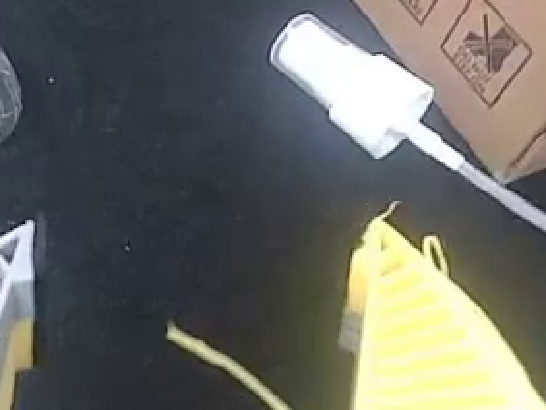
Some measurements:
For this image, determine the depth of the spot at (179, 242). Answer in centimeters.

21.7

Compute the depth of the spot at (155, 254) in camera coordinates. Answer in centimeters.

21.3

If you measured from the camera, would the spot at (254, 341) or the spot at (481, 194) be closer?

spot at (254, 341)

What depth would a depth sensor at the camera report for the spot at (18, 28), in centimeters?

24.1

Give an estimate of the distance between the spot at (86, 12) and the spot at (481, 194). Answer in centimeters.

12.2

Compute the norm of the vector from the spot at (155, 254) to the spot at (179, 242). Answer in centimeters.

0.7

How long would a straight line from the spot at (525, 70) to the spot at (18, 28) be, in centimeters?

13.5

